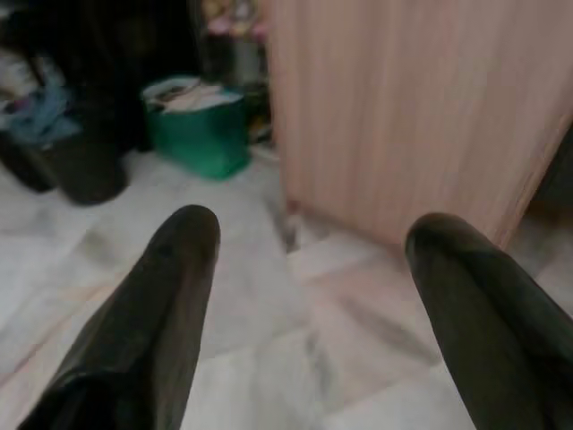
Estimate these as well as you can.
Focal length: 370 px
Give me the range from the camera to the point at x=328, y=328. -> It's about 86.8cm away.
When you look at this photo, can you tell me which of the two, the point at x=338, y=359 or the point at x=348, y=220, is positioned farther away from the camera that took it? -> The point at x=348, y=220, by depth.
Give the depth of the point at x=411, y=354 relative to the camera. -> About 81.5cm from the camera.
Between the point at x=420, y=266 and the point at x=269, y=400, which is at greater depth? -> The point at x=269, y=400 is the farther one.
So how far is the point at x=423, y=60 from the point at x=420, y=266? -> About 61.9cm.
i need the depth for the point at x=423, y=60 -> The depth is 61.7cm.
